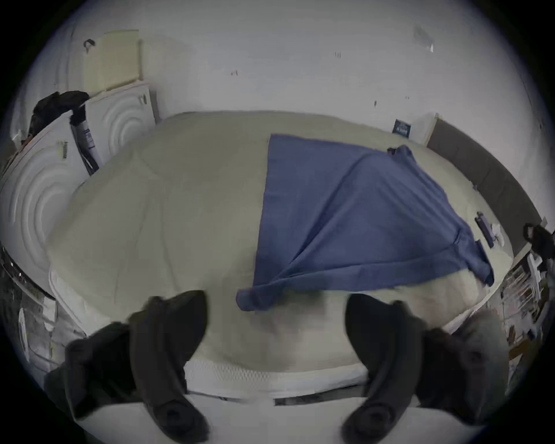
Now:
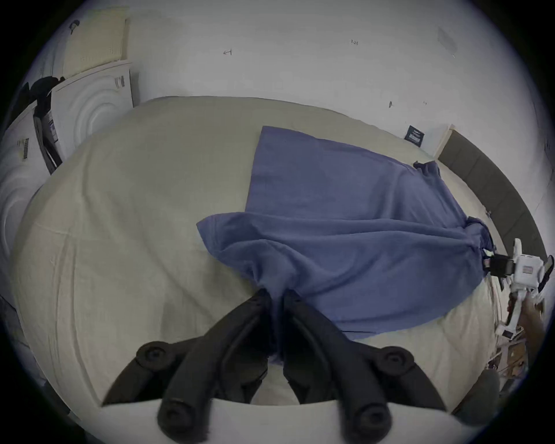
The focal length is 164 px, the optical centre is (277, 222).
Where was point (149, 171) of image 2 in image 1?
[208, 160]
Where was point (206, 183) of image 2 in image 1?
[248, 164]
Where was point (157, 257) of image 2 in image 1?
[230, 192]
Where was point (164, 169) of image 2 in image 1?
[218, 159]
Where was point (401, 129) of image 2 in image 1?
[388, 124]
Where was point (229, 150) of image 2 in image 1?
[255, 148]
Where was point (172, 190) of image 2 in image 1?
[229, 167]
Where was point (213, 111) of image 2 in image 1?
[233, 124]
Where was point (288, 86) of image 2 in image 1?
[287, 98]
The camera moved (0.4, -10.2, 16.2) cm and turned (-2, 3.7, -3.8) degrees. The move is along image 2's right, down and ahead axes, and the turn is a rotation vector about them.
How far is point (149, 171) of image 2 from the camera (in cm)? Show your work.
Same point in image 1: (208, 160)
Lens distortion: too large to triangulate
Depth by eye ≈ 18.1 cm
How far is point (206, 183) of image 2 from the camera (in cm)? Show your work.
Same point in image 1: (248, 164)
Lens distortion: too large to triangulate
Depth by eye ≈ 17.9 cm
